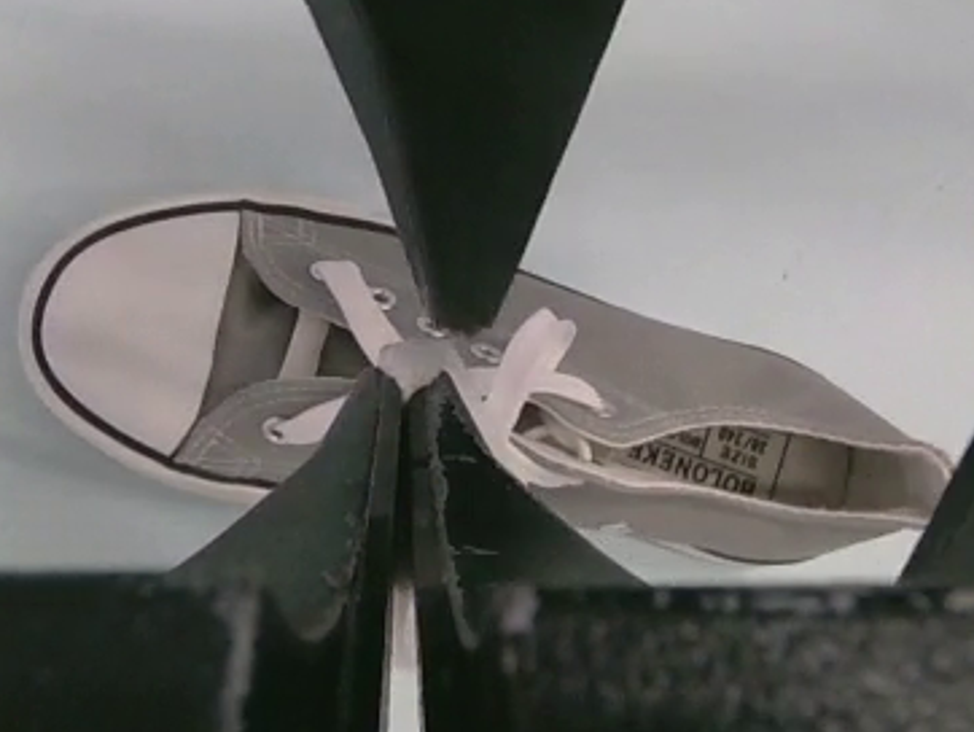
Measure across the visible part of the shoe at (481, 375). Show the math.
Actual size ~ 24.1 cm
Edge pixels: (24, 319), (891, 427)
Apparent size = sqrt((891 - 24)**2 + (427 - 319)**2) = 874 px
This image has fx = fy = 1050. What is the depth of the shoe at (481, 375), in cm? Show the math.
Distance = focal length * actual size / apparent size = 1050 * 24.1 / 874 = 29.0 cm
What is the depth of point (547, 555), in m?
0.084
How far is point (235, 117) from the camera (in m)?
0.340
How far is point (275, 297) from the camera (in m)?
0.294
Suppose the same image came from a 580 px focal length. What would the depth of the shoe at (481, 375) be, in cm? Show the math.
Distance = focal length * actual size / apparent size = 580 * 24.1 / 874 = 16.0 cm
